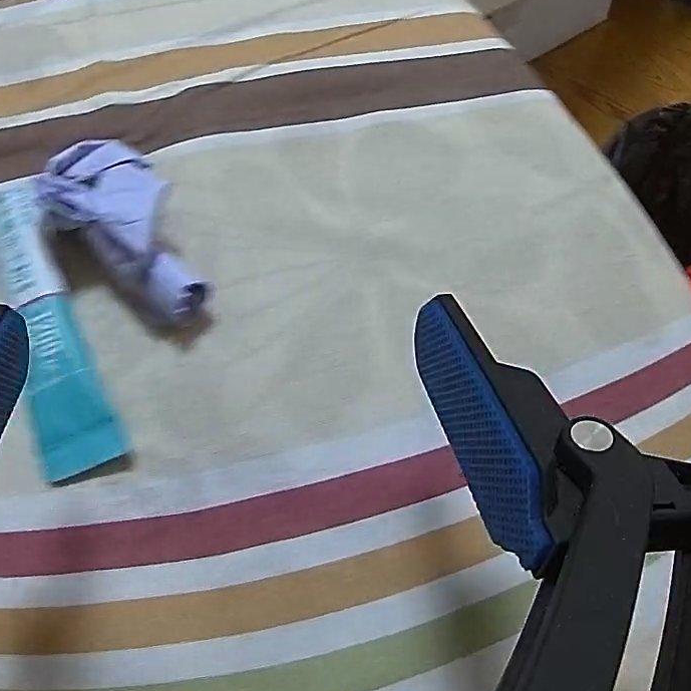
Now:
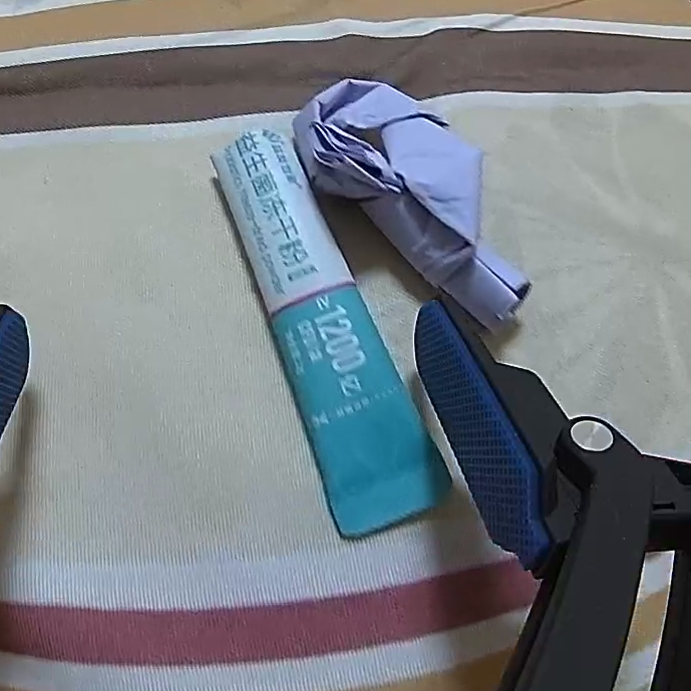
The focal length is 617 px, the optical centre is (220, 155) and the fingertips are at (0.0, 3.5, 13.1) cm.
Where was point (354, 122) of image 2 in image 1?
[77, 173]
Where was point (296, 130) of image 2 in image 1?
[37, 185]
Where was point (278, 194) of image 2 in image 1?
[16, 232]
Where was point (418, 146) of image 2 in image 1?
[118, 185]
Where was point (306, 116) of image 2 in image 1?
[44, 173]
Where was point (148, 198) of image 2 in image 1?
out of view
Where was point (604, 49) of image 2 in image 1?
[355, 79]
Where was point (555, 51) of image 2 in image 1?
[300, 90]
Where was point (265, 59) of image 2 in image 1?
[39, 134]
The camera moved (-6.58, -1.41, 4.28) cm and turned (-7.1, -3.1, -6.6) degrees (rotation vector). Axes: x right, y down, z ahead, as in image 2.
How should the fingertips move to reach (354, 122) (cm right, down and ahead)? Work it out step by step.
Match in image 1: (77, 173)
Lens distortion: small
With the camera's turn undone = (77, 173) rotated by (7.1, 3.1, 6.6) degrees = (114, 82)
Parallax in x = 114 − 354 = -240 px
Pixels from centre = 114 − 220 = -106 px
Depth = (focal length × move right − pixels from centre × move ahead) / parallax = (617 × (-6.58) − (-106) × 4.28) / (-240) = (-4059.86 − (-453.68)) / (-240) = -3606.18 / (-240) = 15.0 cm
Right of the camera = (x − centre x) × depth / focal length = (354 − 220) × 15.0 / 617 = 3.3 cm
Down from the camera = (y − centre y) × depth / focal length = (122 − 155) × 15.0 / 617 = -0.8 cm
From the fingertips = (right, down, depth) − fingertips = (3.3, -0.8, 15.0) − (0.0, 3.5, 13.1) = (3.3, -4.3, 1.9) cm
Would the fingertips close on that exact spot? no
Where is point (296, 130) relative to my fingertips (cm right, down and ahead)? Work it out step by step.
Match in image 1: (37, 185)
Lens distortion: small
With the camera's turn undone = (37, 185) rotated by (7.1, 3.1, 6.6) degrees = (74, 90)
Parallax in x = 74 − 296 = -222 px
Pixels from centre = 74 − 220 = -146 px
Depth = (focal length × move right − pixels from centre × move ahead) / parallax = (617 × (-6.58) − (-146) × 4.28) / (-222) = (-4059.86 − (-624.88)) / (-222) = -3434.98 / (-222) = 15.5 cm
Right of the camera = (x − centre x) × depth / focal length = (296 − 220) × 15.5 / 617 = 1.9 cm
Down from the camera = (y − centre y) × depth / focal length = (130 − 155) × 15.5 / 617 = -0.6 cm
From the fingertips = (right, down, depth) − fingertips = (1.9, -0.6, 15.5) − (0.0, 3.5, 13.1) = (1.9, -4.1, 2.4) cm
Would the fingertips close on that exact spot? no
